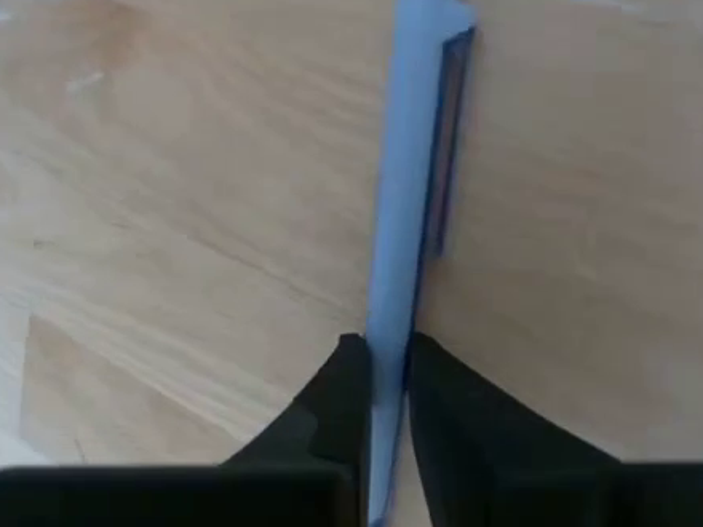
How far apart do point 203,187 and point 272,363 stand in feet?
0.122

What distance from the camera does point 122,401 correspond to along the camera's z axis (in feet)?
0.391

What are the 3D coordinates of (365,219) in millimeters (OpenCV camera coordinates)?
(2, -7, 87)

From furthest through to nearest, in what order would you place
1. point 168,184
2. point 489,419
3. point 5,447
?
point 5,447
point 168,184
point 489,419

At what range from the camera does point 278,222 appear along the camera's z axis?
0.312ft

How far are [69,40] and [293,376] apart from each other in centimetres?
8.2

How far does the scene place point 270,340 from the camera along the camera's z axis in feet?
0.335

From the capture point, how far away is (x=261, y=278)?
0.326 ft

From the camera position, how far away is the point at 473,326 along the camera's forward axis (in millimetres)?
88

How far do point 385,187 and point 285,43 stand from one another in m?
0.030

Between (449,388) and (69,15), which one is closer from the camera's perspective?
(449,388)

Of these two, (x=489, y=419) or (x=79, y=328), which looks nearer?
(x=489, y=419)

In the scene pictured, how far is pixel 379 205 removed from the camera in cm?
8.6

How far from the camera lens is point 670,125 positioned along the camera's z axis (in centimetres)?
7.1

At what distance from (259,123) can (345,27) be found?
22 mm

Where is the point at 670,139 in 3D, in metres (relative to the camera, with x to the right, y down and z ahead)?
(0.044, -0.017, 0.071)

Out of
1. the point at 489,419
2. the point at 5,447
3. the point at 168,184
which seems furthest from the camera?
the point at 5,447

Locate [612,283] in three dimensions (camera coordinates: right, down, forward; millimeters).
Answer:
(39, 3, 77)

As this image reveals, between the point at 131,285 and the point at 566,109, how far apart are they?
91 mm

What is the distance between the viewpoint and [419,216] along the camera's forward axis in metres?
0.084

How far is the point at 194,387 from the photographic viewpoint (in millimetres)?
111
